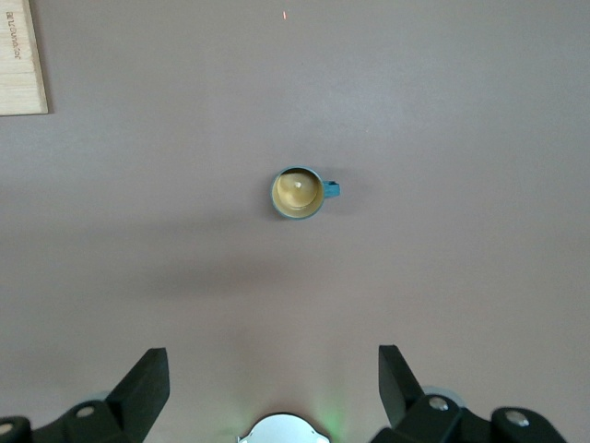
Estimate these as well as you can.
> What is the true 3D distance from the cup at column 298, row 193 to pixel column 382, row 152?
16.0 cm
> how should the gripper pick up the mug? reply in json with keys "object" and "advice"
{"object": "mug", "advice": "grip it gently by the rim or handle and keep it upright"}
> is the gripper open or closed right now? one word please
open
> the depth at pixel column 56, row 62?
59.5 cm
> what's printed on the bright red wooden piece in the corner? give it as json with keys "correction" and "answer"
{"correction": "the wooden piece isn't bright red, it's a pale natural wood colour", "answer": "there's some small brownish lettering on it, but it's hard to read"}
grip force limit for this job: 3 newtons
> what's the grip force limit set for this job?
the grip force limit is 3 newtons.
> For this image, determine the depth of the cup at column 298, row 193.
62.1 cm
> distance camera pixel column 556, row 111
59.0 cm
